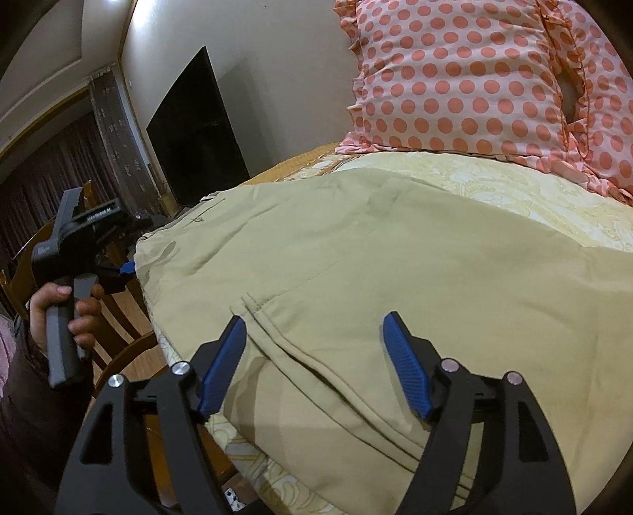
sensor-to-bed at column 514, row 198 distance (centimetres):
18.6
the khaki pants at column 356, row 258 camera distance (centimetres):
17.0
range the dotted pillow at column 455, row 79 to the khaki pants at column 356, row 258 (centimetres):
36.9
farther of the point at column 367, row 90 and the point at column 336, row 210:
point at column 367, row 90
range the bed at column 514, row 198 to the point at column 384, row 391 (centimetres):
23.9
